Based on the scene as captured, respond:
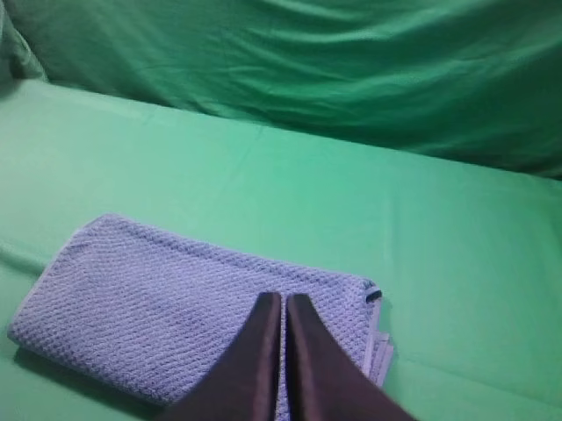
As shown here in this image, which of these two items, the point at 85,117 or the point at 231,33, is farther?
the point at 85,117

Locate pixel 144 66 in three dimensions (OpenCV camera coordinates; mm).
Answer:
(-264, -258, 842)

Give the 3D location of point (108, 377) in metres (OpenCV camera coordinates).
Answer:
(-0.177, 0.183, 0.448)

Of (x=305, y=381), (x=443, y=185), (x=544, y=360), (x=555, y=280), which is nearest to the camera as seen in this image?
(x=305, y=381)

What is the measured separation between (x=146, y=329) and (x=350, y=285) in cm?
23.5

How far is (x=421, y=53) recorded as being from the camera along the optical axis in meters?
0.632

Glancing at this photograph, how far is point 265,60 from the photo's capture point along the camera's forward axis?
742 millimetres

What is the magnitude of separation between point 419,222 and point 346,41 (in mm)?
295

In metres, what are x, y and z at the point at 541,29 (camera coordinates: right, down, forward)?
(0.330, -0.216, 0.552)

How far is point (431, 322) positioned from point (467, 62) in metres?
0.365

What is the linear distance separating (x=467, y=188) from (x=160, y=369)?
1.610 ft

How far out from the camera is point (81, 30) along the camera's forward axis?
839mm

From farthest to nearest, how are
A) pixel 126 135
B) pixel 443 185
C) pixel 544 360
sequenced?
1. pixel 126 135
2. pixel 443 185
3. pixel 544 360

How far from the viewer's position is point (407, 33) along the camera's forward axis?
622 mm

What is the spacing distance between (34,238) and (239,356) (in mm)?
641

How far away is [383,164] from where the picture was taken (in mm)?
699

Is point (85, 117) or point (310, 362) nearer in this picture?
point (310, 362)

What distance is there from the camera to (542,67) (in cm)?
58.2

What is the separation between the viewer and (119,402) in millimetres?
454

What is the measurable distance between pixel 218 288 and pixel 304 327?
0.437 metres

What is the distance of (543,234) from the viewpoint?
22.90 inches

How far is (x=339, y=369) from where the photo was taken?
8.0 cm

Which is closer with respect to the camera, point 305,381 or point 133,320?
point 305,381
